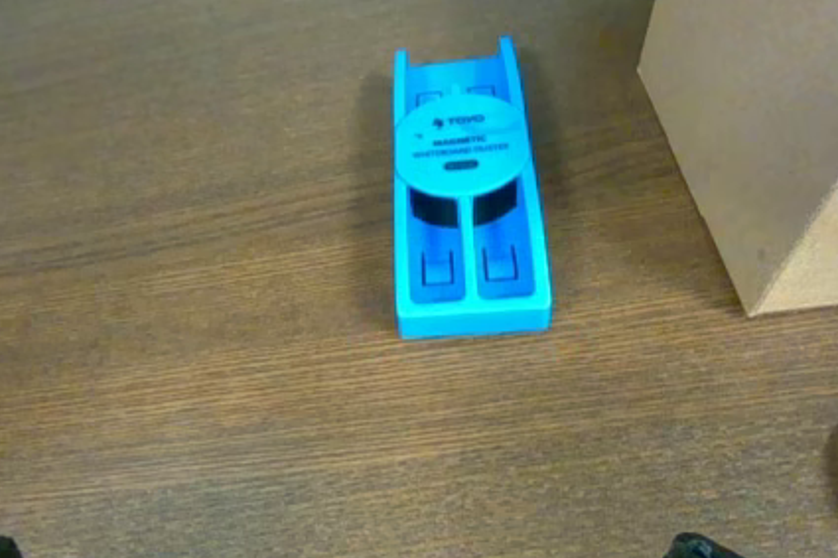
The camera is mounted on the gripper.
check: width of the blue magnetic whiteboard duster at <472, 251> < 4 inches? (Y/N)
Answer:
Y
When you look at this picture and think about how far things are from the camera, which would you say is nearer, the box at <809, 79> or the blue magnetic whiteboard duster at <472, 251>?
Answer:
The box
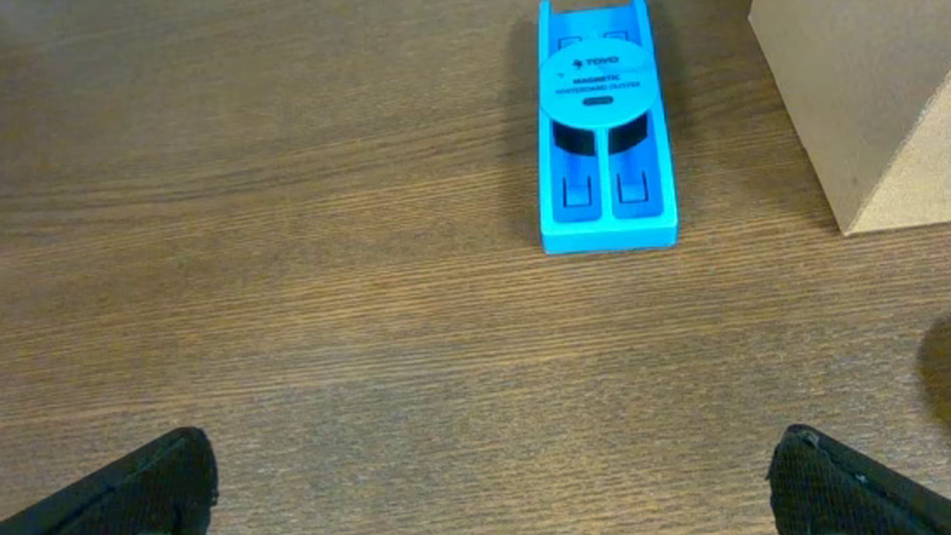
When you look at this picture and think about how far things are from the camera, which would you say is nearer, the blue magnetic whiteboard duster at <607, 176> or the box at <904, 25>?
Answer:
The box
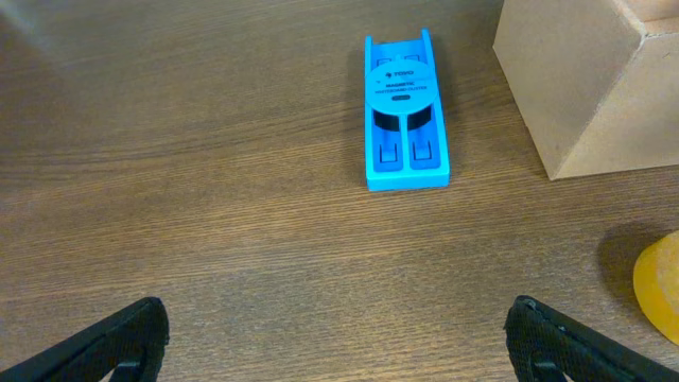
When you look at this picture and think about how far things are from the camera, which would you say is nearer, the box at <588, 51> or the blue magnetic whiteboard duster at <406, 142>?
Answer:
The box
